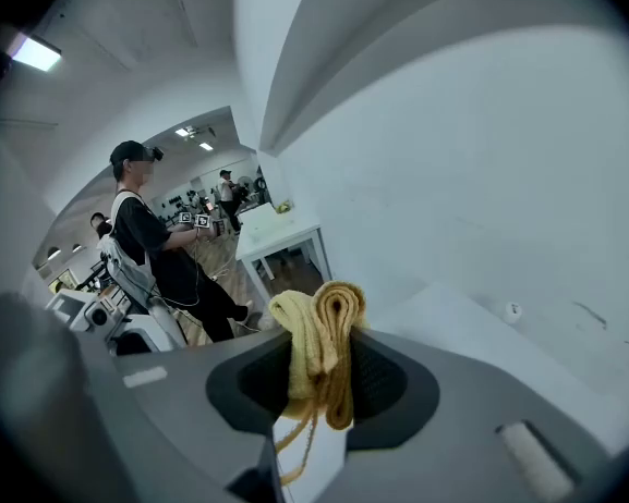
Q1. Is the separation between the white table at (278, 230) and the camera under 2 ft? Reply YES or NO.
A1. NO.

Q2. The cloth at (321, 334) and the spot at (400, 149): which one is nearer to the camera?
A2. cloth at (321, 334)

Q3. Which is the closer of the two, the spot at (472, 286) or the spot at (191, 195)?
A3. spot at (472, 286)

